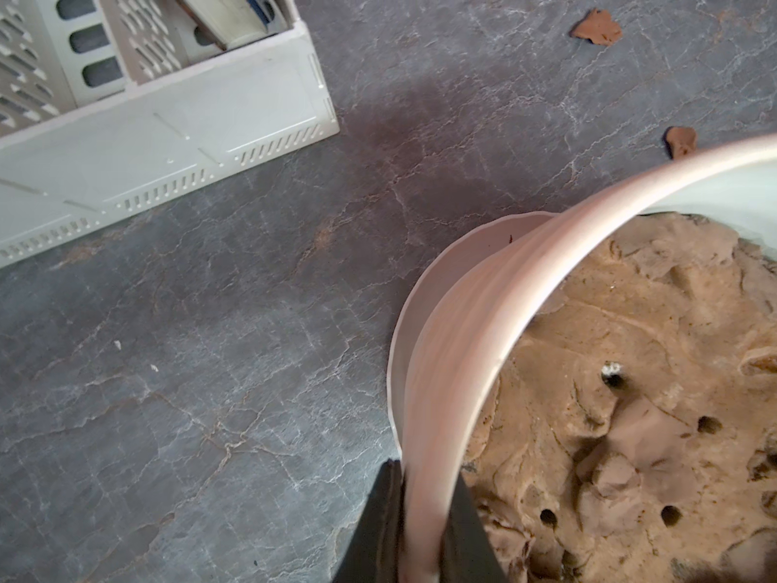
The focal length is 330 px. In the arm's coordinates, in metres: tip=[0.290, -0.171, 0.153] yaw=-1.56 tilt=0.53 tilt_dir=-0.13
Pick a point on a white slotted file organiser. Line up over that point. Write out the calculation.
White slotted file organiser: at (133, 136)
Going straight down, the gripper lands at: (419, 474)
Offset right in the picture ≈ -0.141 m
Offset up in the picture ≈ 0.129 m
Picture right, in the arm's axes = (cos(yaw), sin(yaw)) = (cos(-1.56), sin(-1.56)) = (0.011, -1.000)
Picture up, in the arm's axes = (-sin(yaw), cos(yaw)) = (1.000, 0.011)
Move = offset right × picture right + offset up × picture up = -0.141 × (0.011, -1.000) + 0.129 × (1.000, 0.011) = (0.127, 0.142) m
New position = tip + move = (0.290, -0.171) + (0.127, 0.142) = (0.417, -0.029) m
Length of the move = √(0.127² + 0.142²) = 0.191 m
Lined up before the move (within 0.02 m)? 0.191 ≥ 0.02, so no
